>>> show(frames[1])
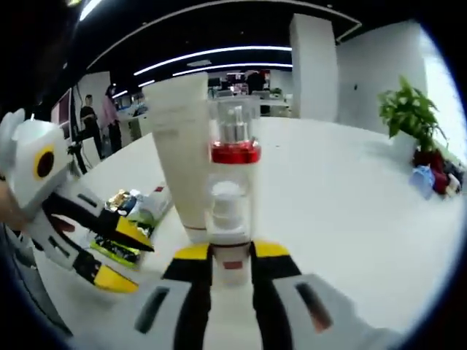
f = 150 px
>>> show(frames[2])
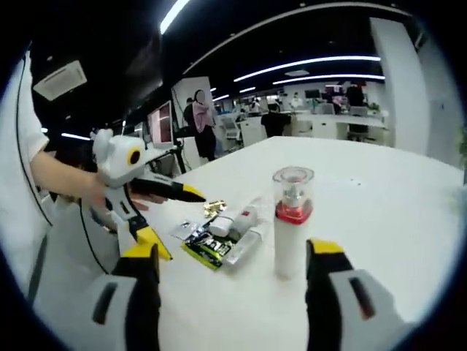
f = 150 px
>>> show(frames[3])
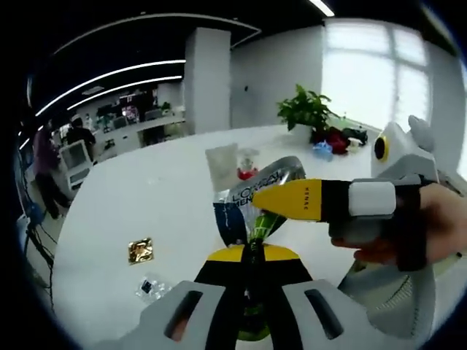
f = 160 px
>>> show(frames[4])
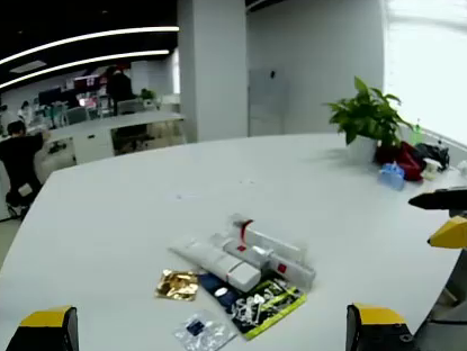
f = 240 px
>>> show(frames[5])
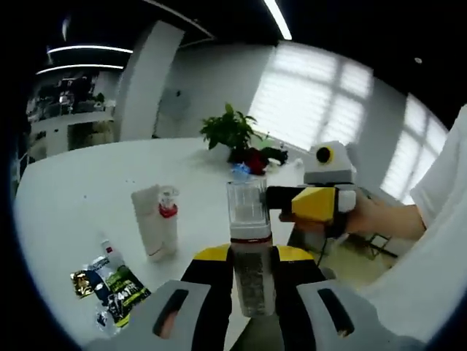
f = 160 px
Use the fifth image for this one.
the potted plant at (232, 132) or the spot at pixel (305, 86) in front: potted plant at (232, 132)
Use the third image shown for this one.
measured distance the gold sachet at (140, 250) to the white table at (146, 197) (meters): 0.2
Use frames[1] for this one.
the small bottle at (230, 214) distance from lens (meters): 0.1
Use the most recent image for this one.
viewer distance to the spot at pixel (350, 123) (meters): 1.7
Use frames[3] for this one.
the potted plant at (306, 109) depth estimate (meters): 0.8
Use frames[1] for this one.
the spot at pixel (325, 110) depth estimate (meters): 2.2
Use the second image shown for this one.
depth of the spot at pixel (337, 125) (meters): 1.8
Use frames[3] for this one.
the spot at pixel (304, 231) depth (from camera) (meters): 0.3
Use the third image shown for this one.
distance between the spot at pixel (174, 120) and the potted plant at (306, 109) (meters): 2.3
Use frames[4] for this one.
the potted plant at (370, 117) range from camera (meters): 0.9
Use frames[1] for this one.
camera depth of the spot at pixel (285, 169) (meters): 0.3
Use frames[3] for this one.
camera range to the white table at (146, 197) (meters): 0.4
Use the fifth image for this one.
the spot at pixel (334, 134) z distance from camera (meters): 1.9
